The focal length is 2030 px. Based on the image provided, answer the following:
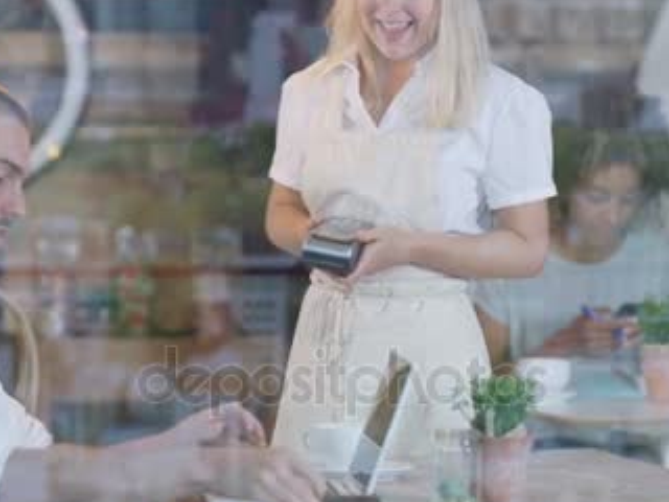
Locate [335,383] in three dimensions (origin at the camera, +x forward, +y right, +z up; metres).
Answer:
(3.73, 0.00, -0.24)

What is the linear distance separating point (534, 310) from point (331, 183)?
1375mm

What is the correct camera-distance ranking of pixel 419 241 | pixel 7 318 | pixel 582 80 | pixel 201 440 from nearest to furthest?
pixel 201 440 → pixel 419 241 → pixel 7 318 → pixel 582 80

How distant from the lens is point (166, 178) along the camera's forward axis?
4.81 m

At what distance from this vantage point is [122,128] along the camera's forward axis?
476 centimetres

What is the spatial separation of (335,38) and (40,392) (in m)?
1.07

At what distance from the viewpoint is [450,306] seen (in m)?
3.67

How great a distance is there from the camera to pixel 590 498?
278cm

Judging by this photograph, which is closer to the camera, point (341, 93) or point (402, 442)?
point (402, 442)

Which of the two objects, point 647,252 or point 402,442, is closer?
point 402,442

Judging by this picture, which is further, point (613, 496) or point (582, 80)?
point (582, 80)

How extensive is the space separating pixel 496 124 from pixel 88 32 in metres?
1.41

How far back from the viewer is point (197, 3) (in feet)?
16.1

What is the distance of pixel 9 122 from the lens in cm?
305

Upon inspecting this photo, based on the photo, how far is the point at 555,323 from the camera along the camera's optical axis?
16.4ft

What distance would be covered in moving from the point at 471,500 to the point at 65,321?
79.0 inches

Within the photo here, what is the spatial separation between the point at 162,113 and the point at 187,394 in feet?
2.62

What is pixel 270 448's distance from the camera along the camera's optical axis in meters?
2.71

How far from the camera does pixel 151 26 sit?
4.92 meters

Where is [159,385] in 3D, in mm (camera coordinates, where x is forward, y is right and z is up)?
(4380, -376, -290)

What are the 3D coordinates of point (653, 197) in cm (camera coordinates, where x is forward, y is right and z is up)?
(536, 84, 14)

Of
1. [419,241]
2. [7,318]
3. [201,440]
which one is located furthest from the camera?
[7,318]

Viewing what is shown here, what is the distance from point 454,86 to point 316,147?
1.04 feet
